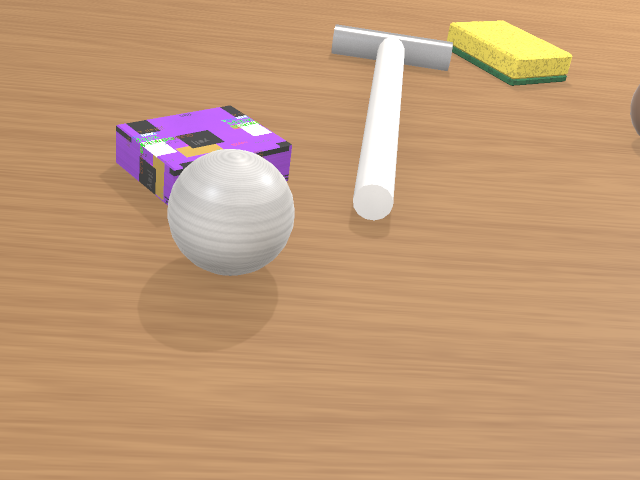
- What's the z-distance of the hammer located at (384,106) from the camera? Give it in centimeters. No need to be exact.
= 64
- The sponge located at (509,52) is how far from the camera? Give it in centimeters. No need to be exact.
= 79
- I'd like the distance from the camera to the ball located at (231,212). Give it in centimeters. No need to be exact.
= 42
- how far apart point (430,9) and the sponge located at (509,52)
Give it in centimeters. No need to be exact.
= 23
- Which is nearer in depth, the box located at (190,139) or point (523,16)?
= box located at (190,139)
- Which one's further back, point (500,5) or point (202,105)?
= point (500,5)
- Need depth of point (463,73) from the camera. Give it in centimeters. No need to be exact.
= 81
